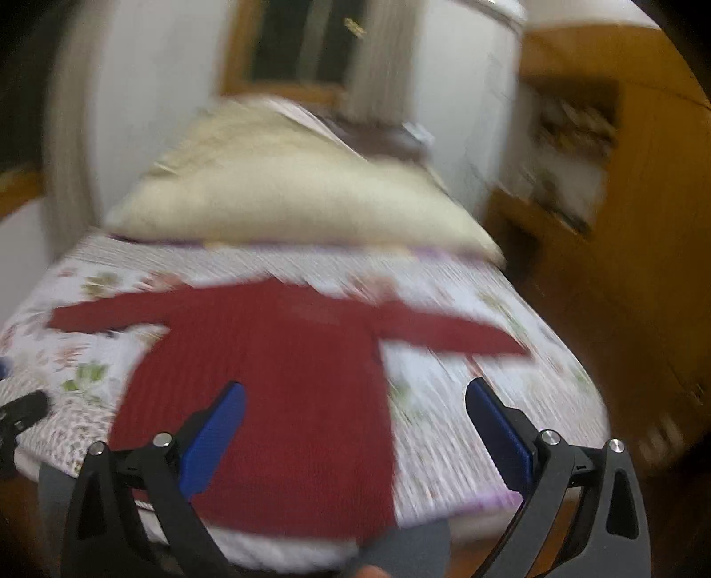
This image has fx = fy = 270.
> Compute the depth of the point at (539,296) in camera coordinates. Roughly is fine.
Around 1.6 meters.
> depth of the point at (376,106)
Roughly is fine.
Around 1.6 meters.
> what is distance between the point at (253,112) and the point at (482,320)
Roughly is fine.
Around 1.2 meters.
